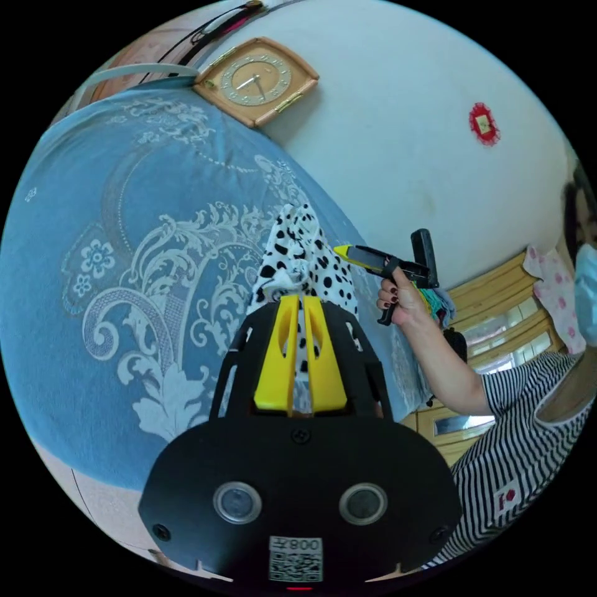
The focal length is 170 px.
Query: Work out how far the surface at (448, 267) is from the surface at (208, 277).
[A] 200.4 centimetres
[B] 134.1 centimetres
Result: A
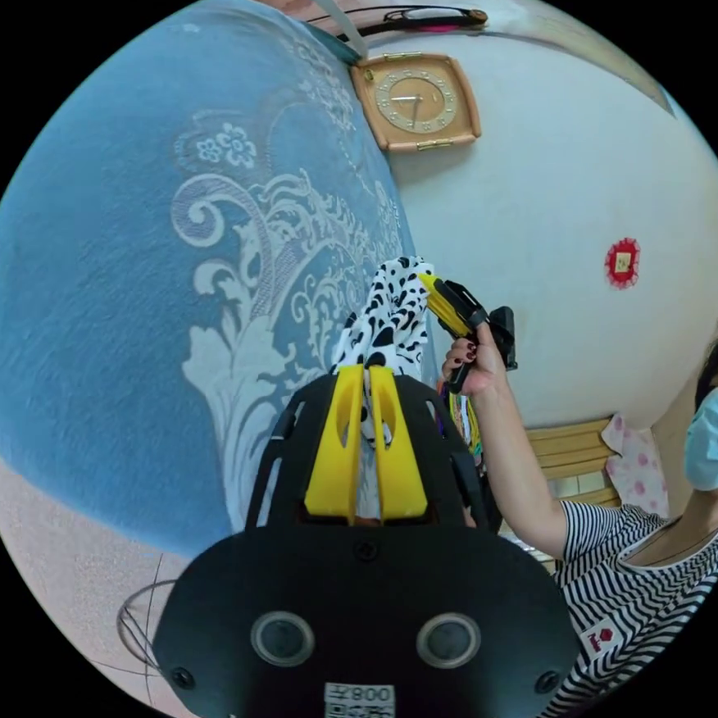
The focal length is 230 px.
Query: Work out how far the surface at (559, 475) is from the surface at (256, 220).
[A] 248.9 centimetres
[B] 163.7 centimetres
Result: A
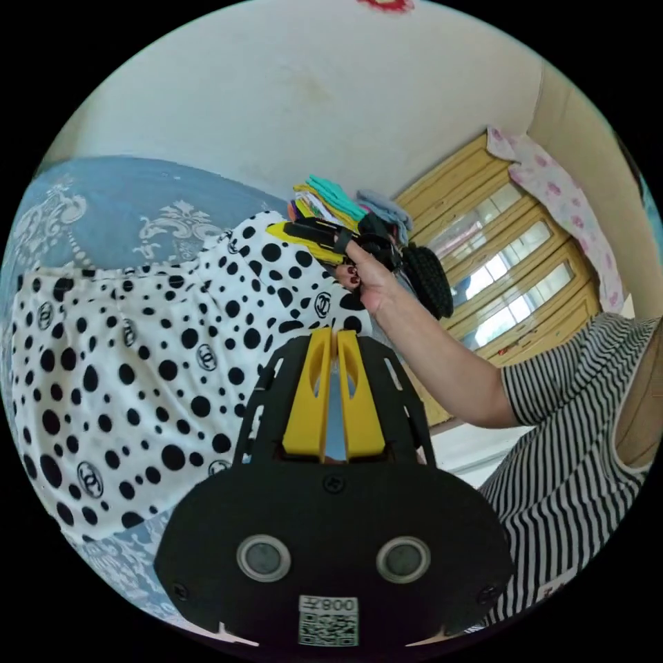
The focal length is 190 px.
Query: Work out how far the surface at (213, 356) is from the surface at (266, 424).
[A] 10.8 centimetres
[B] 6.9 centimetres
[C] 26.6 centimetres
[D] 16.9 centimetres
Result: C
